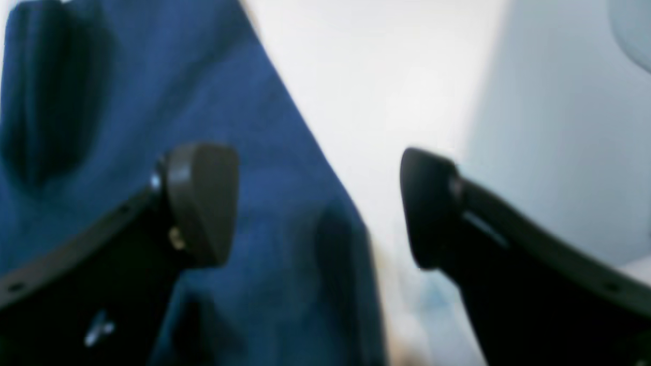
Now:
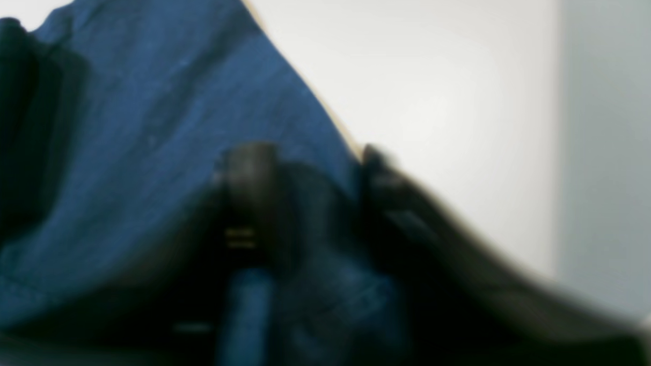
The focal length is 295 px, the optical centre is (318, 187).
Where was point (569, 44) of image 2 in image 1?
[480, 106]
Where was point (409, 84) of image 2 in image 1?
[363, 117]
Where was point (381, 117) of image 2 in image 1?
[339, 138]
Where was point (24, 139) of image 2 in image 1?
[69, 111]
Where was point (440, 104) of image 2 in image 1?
[381, 136]
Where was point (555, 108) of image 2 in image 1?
[458, 152]
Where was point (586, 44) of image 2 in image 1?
[491, 109]
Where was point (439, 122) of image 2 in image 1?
[378, 149]
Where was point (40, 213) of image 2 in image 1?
[81, 169]
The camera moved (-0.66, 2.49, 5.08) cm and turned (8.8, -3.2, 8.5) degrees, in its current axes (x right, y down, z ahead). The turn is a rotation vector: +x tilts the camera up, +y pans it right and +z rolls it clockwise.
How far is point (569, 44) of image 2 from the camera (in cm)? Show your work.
Match in image 1: (480, 106)
Lens distortion: small
With the camera's turn undone = (480, 106) rotated by (-8.8, 3.2, -8.5) degrees = (485, 127)
Shift in x = 485 − 569 = -84 px
Pixels from centre = 485 − 318 = 167 px
Depth = (focal length × move right − pixels from centre × move ahead) ÷ shift = (295 × (-0.66) − 167 × 5.08) ÷ (-84) = (-194.7 − 848.36) ÷ (-84) = -1043.06 ÷ (-84) = 12.4 cm
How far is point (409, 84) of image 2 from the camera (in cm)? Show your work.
Match in image 1: (363, 117)
Lens distortion: small
With the camera's turn undone = (363, 117) rotated by (-8.8, 3.2, -8.5) degrees = (371, 156)
Shift in y = 156 − 84 = 72 px
Pixels from centre = 156 − 187 = -31 px
Depth = (focal length × move down − pixels from centre × move ahead) ÷ shift = (295 × 2.49 − (-31) × 5.08) ÷ 72 = (734.55 − (-157.48)) ÷ 72 = 892.03 ÷ 72 = 12.4 cm
